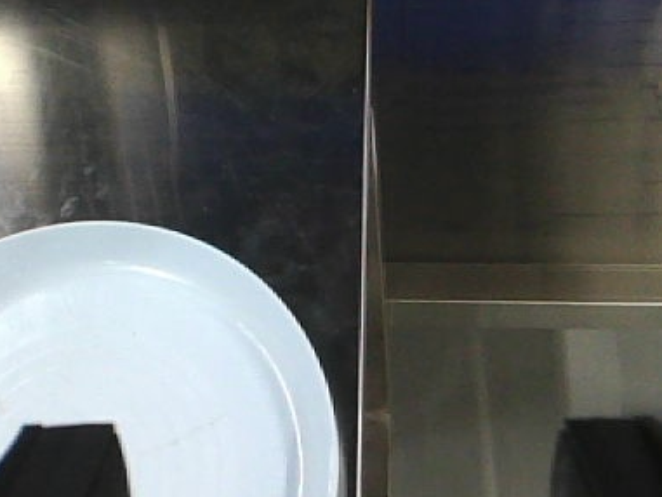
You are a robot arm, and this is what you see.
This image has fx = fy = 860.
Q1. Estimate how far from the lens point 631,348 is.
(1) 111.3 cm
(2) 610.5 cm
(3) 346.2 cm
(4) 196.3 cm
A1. 1

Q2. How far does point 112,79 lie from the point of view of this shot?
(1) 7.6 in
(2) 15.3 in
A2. 2

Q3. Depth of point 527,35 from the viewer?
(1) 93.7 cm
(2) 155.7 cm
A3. 1

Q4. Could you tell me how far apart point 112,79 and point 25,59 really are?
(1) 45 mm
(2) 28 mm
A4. 1

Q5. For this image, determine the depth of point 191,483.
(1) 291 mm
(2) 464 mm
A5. 1

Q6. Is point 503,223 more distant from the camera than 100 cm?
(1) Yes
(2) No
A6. 2

